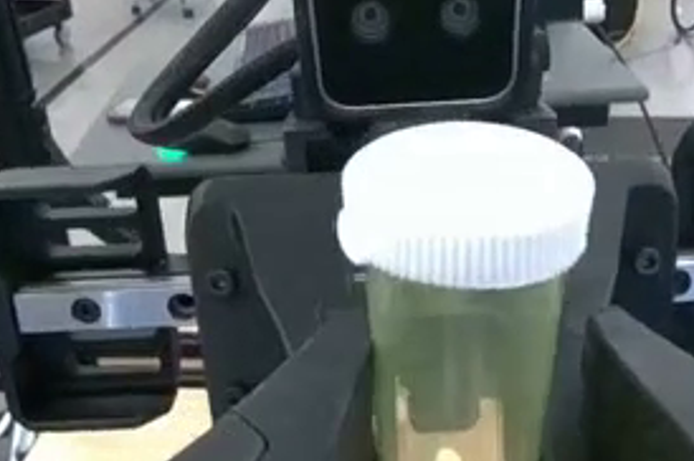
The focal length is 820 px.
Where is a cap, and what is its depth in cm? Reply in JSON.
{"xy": [467, 193], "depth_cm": 7.9}
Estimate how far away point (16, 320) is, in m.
0.16
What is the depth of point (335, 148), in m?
0.17
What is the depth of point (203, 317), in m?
0.15
